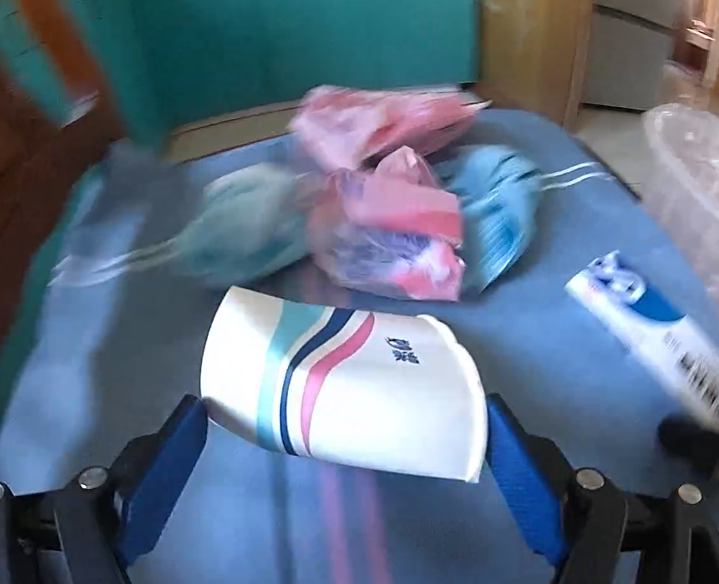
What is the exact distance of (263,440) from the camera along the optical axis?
0.11 metres

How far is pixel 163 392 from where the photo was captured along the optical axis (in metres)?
0.17

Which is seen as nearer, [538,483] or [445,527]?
[538,483]

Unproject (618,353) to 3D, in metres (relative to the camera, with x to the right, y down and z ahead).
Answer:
(0.131, 0.030, 0.164)

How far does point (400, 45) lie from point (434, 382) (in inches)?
60.36

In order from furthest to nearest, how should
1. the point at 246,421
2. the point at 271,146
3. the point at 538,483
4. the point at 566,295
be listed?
the point at 271,146 > the point at 566,295 > the point at 246,421 > the point at 538,483

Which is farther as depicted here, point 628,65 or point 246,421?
point 628,65

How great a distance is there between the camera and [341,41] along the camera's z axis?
1237mm

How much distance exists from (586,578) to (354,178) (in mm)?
177

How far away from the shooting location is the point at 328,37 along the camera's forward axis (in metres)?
1.21

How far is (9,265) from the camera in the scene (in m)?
0.14

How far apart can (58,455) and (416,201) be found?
224mm

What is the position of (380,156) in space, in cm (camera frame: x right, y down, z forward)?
(1.5, -9.0, 25.0)

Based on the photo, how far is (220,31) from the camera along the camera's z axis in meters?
1.10

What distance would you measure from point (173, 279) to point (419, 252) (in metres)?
0.15

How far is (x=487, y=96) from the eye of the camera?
140.7 cm

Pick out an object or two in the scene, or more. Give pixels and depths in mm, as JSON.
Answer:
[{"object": "box", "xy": [668, 346], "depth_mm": 138}, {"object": "white paper cup", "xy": [356, 384], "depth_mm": 110}]

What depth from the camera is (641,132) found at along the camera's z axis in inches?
51.54
